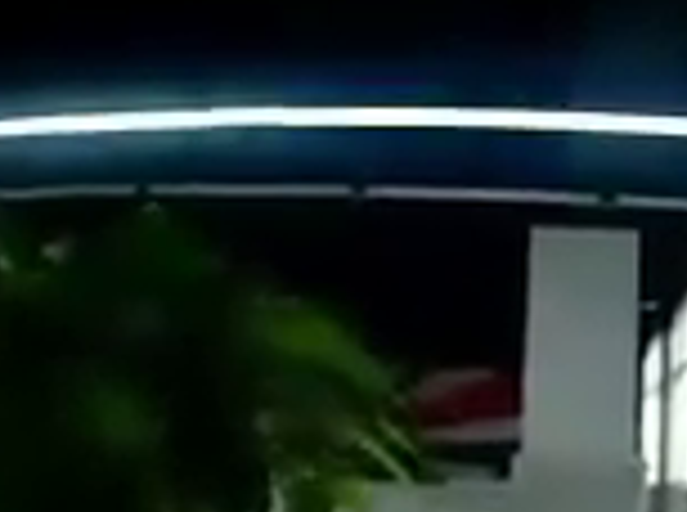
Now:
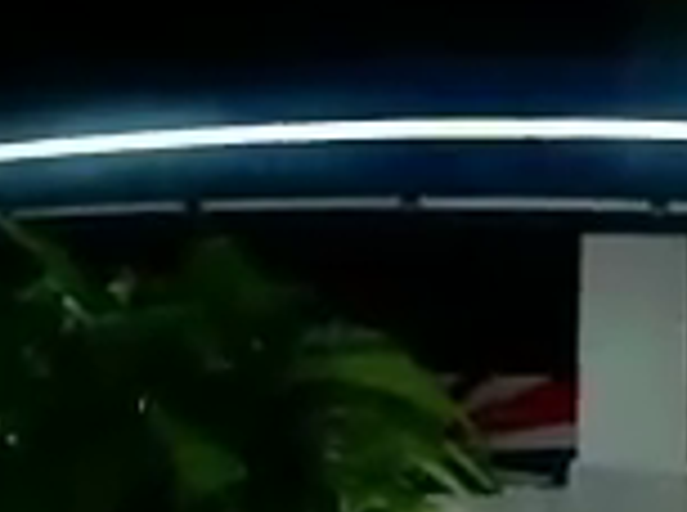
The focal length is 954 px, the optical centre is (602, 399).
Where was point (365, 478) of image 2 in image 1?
[292, 446]
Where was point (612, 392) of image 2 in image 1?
[558, 386]
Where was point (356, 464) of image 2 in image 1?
[283, 432]
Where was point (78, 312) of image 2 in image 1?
[10, 270]
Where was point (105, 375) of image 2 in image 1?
[36, 336]
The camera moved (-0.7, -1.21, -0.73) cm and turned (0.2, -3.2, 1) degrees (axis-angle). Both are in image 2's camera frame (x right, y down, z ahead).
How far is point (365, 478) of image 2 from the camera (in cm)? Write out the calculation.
Same point in image 1: (292, 446)
Lens distortion: too large to triangulate
Estimated depth ≈ 50.2 cm
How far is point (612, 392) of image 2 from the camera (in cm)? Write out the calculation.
Same point in image 1: (558, 386)
Lens distortion: small
With the camera's turn undone = (558, 386) rotated by (-0.2, 3.2, -1) degrees = (611, 390)
Disparity in y = 390 − 392 = -2 px, too small to triangulate
Estimated depth ≈ 519.1 cm
